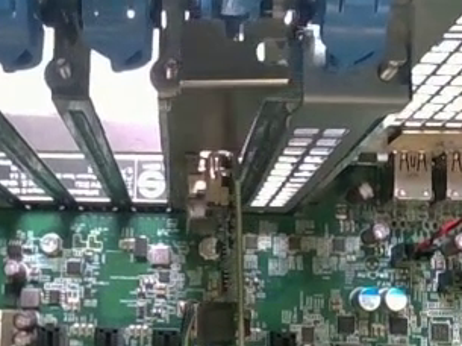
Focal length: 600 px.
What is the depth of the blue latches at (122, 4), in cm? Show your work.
Physical span: about 1.2 cm
Edge pixels: (83, 10), (150, 1)
Span in pixels = sqrt((150 - 83)^2 + (10 - 1)^2) = 68 px
Depth = focal length * physical span / span in pixels = 600 * 1.2 / 68 = 10.6 cm
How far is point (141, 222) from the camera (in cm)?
22.1
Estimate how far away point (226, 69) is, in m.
0.111
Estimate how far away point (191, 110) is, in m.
0.121
